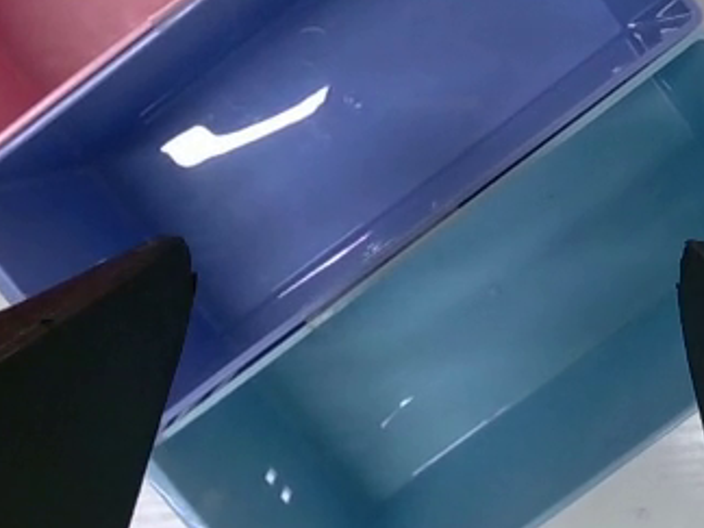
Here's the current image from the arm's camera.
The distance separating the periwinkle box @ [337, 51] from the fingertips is 12.6 centimetres.
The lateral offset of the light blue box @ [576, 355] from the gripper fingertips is 4.1 centimetres right.
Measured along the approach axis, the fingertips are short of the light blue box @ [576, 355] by 4.4 centimetres.
